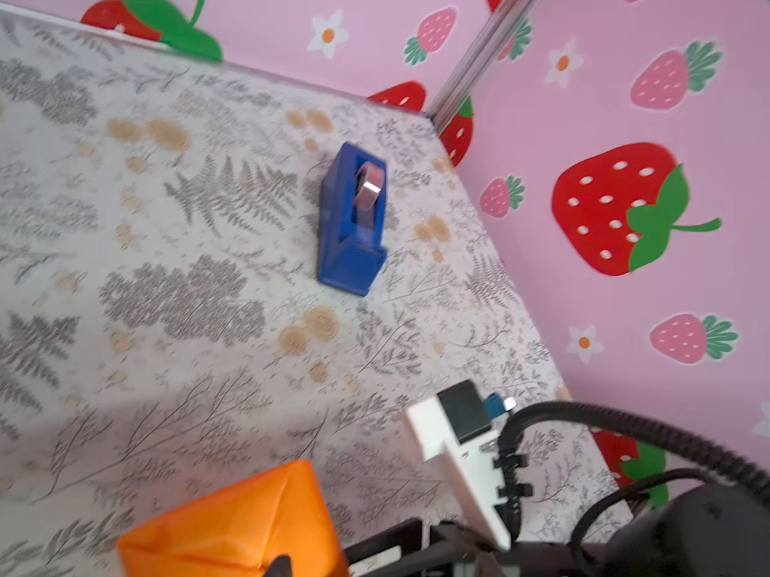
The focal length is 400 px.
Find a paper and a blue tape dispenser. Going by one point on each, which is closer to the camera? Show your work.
Paper: at (215, 547), depth ≈ 17.0 cm
Blue tape dispenser: at (352, 222), depth ≈ 41.6 cm
Compare the depths: 17.0 < 41.6
Closer to the camera: paper
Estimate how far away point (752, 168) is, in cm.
45.1
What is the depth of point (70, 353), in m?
0.283
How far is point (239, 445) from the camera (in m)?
0.319
